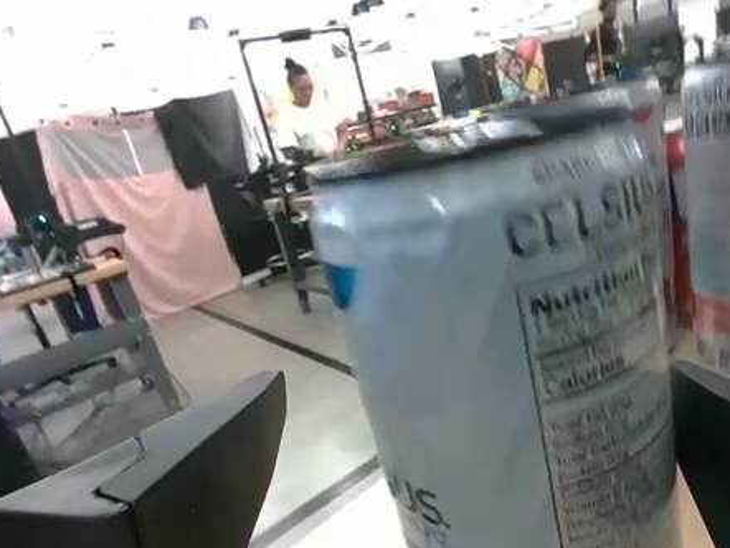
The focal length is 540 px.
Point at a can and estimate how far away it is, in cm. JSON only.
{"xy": [519, 330], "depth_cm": 7.2}
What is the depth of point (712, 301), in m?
0.257
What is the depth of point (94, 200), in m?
3.992
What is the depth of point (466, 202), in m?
0.068
